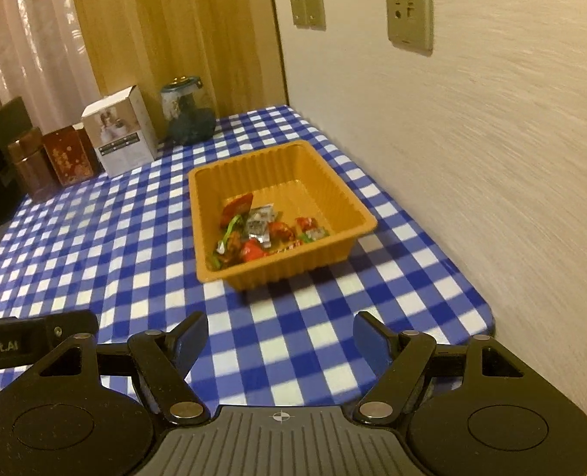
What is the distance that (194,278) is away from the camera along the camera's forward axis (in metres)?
0.427

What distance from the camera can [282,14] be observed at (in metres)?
0.682

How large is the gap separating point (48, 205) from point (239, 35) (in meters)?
0.675

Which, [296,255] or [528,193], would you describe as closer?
[528,193]

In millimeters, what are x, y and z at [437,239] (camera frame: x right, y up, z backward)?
(199, -1, -416)

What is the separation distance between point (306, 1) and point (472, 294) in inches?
23.55

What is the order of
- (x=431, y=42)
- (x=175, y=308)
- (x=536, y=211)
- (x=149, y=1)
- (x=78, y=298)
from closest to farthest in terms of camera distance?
1. (x=536, y=211)
2. (x=431, y=42)
3. (x=175, y=308)
4. (x=78, y=298)
5. (x=149, y=1)

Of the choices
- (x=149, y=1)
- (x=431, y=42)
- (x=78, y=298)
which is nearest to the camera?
(x=431, y=42)

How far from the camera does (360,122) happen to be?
53.1 centimetres

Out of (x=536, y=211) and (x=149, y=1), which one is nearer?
(x=536, y=211)

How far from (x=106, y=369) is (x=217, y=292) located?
0.333 metres

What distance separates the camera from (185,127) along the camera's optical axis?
28.67 inches

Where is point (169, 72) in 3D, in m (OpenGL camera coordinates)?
(-0.322, 0.438, -0.726)

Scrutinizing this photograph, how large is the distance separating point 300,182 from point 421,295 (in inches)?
11.89

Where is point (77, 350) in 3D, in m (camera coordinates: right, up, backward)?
(-0.059, -0.031, -0.070)

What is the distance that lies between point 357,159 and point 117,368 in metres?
0.576

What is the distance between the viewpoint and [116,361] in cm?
7.6

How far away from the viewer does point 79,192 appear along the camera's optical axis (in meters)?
0.685

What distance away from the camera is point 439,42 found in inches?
10.97

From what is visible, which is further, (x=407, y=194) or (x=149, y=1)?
(x=149, y=1)

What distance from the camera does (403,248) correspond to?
0.418 metres

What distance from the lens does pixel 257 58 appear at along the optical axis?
2.575ft

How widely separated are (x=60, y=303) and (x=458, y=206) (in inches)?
23.44
